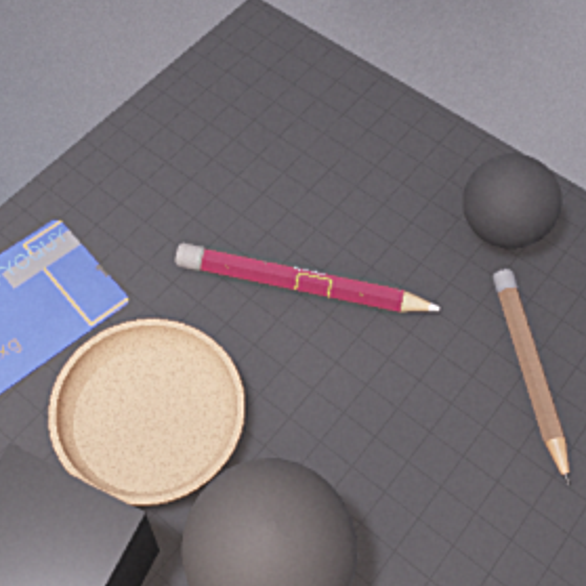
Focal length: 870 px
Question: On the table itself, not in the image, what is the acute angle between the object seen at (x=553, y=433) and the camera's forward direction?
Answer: 13°

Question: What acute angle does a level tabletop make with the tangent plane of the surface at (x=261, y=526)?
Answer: 7°

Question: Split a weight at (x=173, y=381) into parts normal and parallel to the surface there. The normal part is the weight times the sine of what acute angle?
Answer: 90°

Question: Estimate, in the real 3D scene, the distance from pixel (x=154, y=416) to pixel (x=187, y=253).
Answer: 0.070 meters

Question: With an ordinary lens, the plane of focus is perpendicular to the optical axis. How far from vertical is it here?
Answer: 61°

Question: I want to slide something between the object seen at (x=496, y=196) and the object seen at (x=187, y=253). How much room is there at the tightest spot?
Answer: 0.036 meters

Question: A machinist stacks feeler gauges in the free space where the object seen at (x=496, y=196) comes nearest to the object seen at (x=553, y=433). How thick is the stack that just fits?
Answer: 0.009 meters

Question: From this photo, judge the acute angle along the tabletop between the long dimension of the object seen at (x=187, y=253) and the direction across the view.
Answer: 12°

